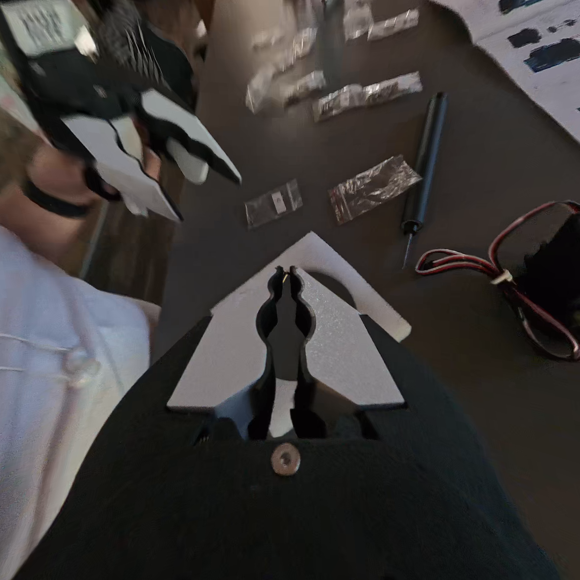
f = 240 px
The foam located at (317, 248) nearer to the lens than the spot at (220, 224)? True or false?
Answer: true
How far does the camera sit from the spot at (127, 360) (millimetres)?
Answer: Close to 213 millimetres.
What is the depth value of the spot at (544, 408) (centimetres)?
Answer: 13.3 centimetres, roughly.
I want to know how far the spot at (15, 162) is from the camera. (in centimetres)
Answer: Its depth is about 187.9 centimetres.
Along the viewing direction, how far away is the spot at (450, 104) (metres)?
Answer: About 0.245 metres from the camera.
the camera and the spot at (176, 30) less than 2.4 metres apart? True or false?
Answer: false
